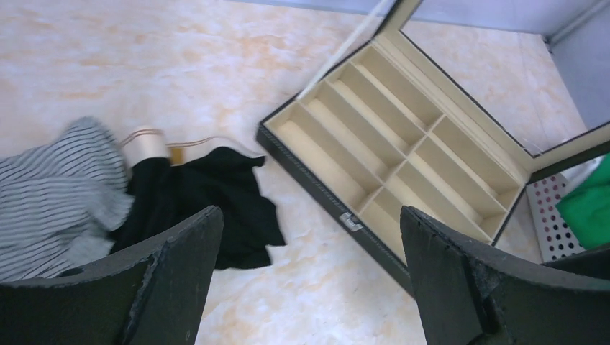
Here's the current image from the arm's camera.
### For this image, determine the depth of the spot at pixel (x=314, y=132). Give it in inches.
The spot at pixel (x=314, y=132) sits about 17.4 inches away.

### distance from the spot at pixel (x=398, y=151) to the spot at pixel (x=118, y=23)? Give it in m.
Roughly 0.444 meters.

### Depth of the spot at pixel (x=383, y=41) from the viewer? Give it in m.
Around 0.495 meters.

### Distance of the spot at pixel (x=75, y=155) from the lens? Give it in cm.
Approximately 33.3 centimeters.

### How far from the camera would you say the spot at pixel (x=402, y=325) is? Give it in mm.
It's roughly 398 millimeters from the lens.

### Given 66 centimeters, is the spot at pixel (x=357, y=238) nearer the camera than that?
yes

